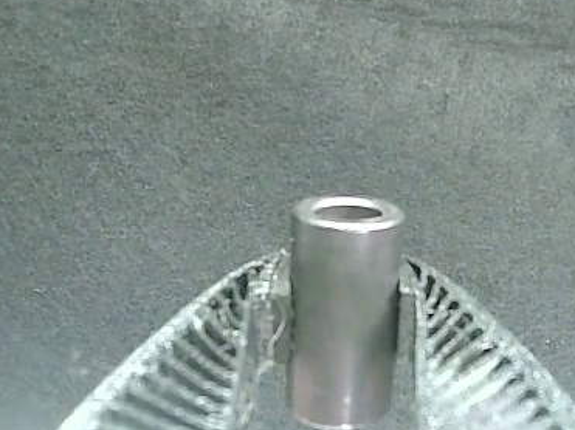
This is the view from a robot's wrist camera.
Is the camera more than 430 millimeters away from the point at [192, 180]? (yes/no)
No.

Is the camera more than 60 millimeters away from the point at [250, 381]? (yes/no)
Yes.

Is the camera more than 500 millimeters away from the point at [268, 229]? (yes/no)
No.

Is the camera more than 420 millimeters away from the point at [222, 70]? (yes/no)
No.

Is the camera more than 430 millimeters away from the point at [535, 17]? (yes/no)
No.

Is the camera more than 100 millimeters away from the point at [22, 373]? (yes/no)
Yes.

What's the range from the camera to the point at [515, 392]? Reply in plain English.
Estimated at 95 millimeters.

